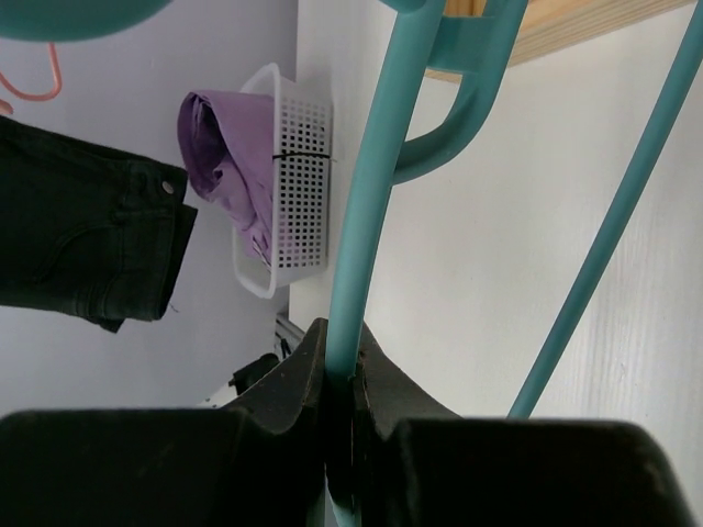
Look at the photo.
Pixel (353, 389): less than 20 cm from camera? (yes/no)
yes

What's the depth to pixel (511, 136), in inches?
The camera sees pixel (511, 136) at a depth of 14.4 in.

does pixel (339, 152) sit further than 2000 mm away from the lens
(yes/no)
no

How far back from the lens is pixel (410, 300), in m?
From the lens, pixel (410, 300) is about 0.502 m away.

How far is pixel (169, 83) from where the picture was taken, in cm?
Pixel (169, 83) appears at a camera distance of 79.9 cm.

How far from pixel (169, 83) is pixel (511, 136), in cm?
Taking depth into account, pixel (511, 136) and pixel (169, 83) are 68.5 cm apart.

